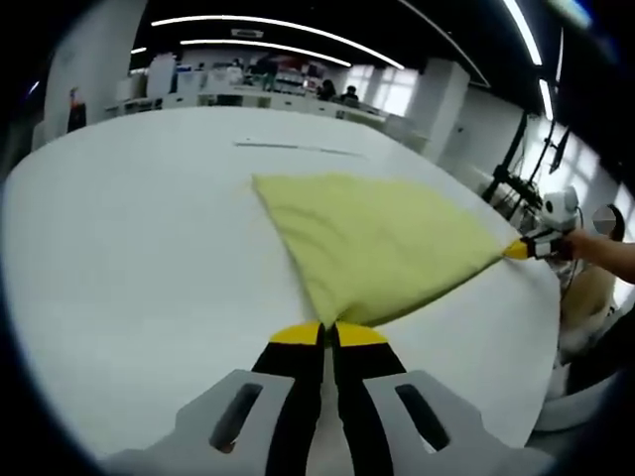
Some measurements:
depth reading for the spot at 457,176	378.5 centimeters.
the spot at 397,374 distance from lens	6.2 centimeters.
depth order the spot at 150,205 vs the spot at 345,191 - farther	The spot at 345,191.
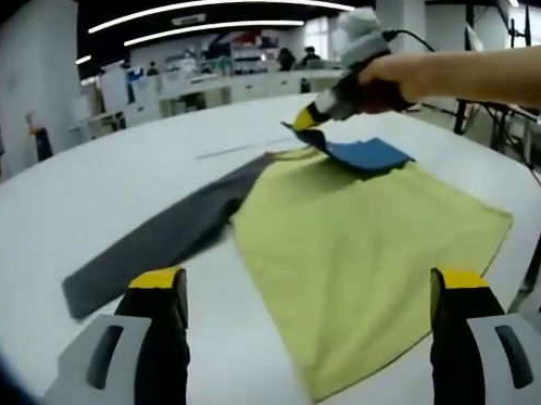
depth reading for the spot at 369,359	14.2 centimeters.
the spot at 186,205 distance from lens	34.7 centimeters.
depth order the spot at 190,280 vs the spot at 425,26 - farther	The spot at 425,26.
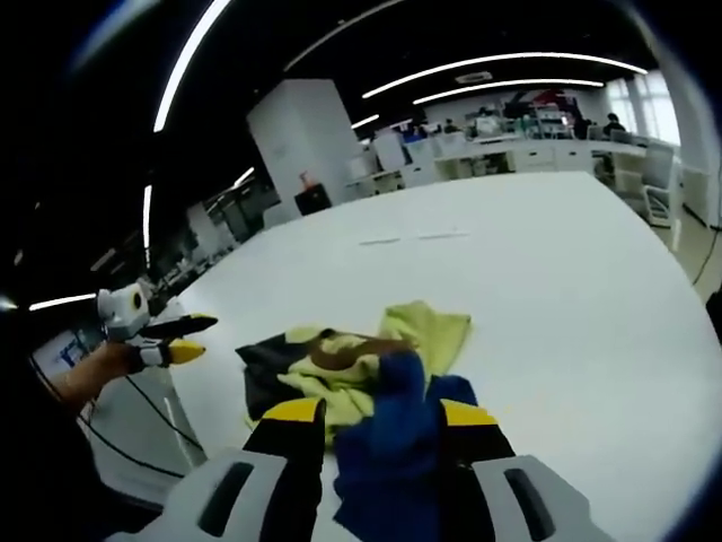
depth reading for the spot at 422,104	422.7 centimeters.
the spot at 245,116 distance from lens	269.8 centimeters.
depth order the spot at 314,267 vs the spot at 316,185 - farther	The spot at 316,185.
